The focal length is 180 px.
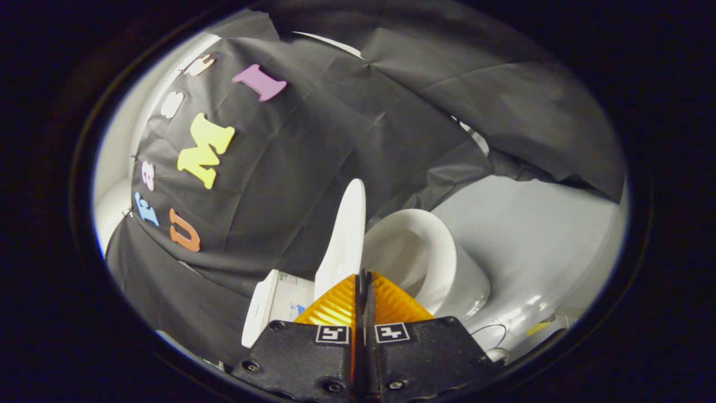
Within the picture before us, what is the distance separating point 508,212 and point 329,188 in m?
0.906

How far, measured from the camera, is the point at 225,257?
918 millimetres

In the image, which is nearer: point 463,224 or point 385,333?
point 385,333

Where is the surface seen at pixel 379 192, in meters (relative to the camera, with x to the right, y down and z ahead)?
(0.096, -0.075, 1.058)

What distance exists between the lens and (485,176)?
2.781 feet

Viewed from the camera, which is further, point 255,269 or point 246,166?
point 255,269

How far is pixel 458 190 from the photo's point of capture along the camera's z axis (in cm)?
99.3

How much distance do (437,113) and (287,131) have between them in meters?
0.729

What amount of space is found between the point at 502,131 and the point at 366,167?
71.5cm

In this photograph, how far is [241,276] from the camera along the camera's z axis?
1.013 metres

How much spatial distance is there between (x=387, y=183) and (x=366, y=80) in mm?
664

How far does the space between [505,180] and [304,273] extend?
146.6 centimetres

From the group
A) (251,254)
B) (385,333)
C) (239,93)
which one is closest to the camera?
(385,333)

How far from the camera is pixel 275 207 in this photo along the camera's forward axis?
0.913 m

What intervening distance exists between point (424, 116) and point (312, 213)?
83.4 cm

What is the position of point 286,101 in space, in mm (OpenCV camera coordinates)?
(-380, -578, 688)

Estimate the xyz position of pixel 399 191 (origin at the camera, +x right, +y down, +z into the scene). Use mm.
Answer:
(222, -85, 1085)

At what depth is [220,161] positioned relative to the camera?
69.6cm

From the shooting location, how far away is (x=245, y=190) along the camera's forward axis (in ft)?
2.670

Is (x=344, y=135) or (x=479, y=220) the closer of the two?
(x=479, y=220)

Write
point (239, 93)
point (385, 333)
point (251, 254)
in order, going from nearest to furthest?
point (385, 333) → point (239, 93) → point (251, 254)

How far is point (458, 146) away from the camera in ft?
2.731

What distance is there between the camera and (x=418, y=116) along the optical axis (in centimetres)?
73.8
